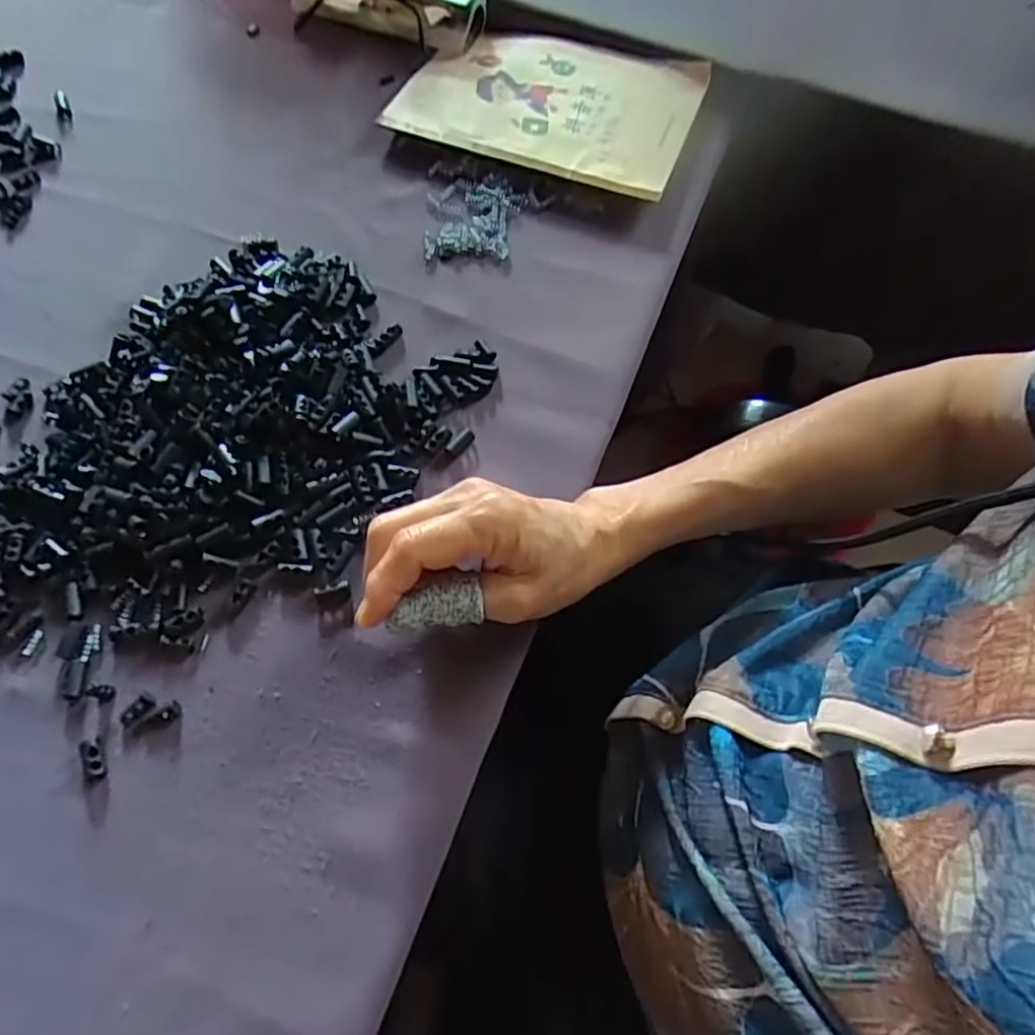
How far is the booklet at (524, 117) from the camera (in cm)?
48.1
